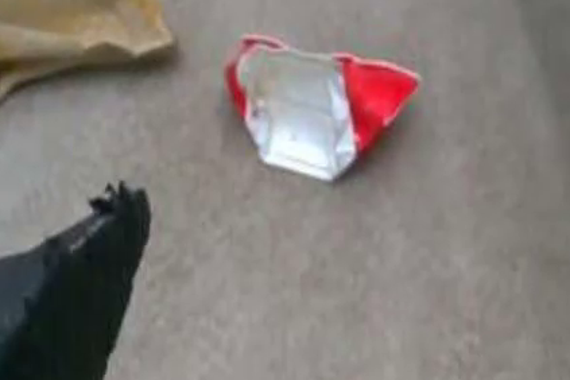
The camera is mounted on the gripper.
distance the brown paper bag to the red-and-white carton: 9.2 inches.
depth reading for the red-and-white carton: 19.6 inches.
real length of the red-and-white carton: 5.3 inches.
